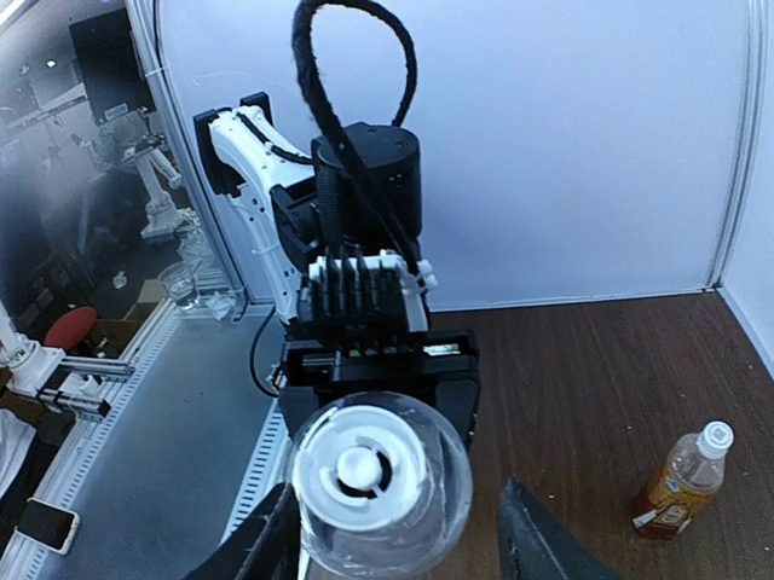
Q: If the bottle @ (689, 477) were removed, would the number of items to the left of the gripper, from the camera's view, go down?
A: No.
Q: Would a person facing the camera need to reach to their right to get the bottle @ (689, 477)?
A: No.
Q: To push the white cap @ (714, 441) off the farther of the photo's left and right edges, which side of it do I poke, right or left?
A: Right.
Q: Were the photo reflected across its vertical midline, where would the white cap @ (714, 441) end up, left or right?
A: Left.
